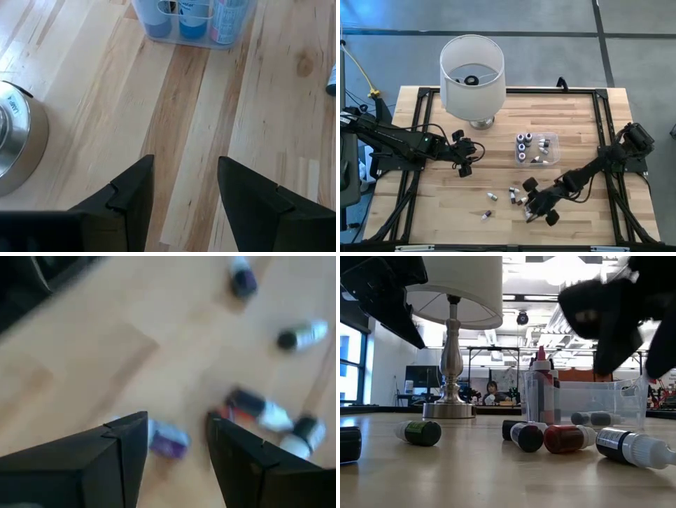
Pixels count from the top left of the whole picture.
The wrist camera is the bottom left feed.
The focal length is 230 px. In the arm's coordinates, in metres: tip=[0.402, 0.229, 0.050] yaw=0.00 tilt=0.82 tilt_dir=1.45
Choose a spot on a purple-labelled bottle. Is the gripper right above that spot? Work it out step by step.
Purple-labelled bottle: pixel (168, 442)
Spot straight below the gripper: (167, 437)
Offset right in the image ≈ 0.001 m
Offset up in the image ≈ -0.002 m
Image right, in the arm's axes = (cos(yaw), sin(yaw)) = (cos(0.00), sin(0.00)) = (1.000, 0.000)
Image up, in the arm's axes = (-sin(yaw), cos(yaw)) = (0.000, 1.000)
Move = offset right × image right + offset up × image up = 0.001 × (1.000, 0.000) + (-0.002) × (0.000, 1.000) = (0.001, -0.002) m
Goal = tip + move = (0.402, 0.229) + (0.001, -0.002) = (0.403, 0.227) m
Distance to move = √(0.001² + (-0.002)²) = 0.002 m
Lined up (within 0.02 m)? 0.002 < 0.02, so yes
